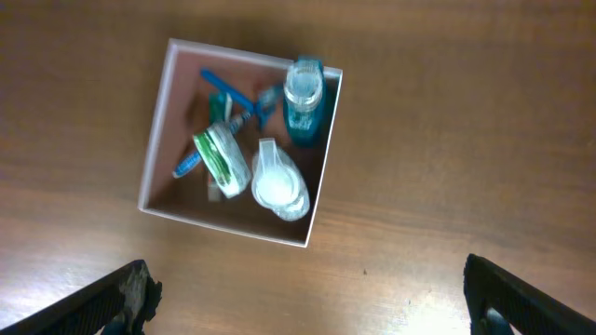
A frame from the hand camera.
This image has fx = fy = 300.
The left/right gap between the gripper fingers and the container at (172, 198) measures 0.168 meters to the left.
Measured from the fingertips, the bottle at (280, 192) is 0.168 meters away.
The fingertips would come level with the container at (172, 198) after a forward move of 0.280 meters.
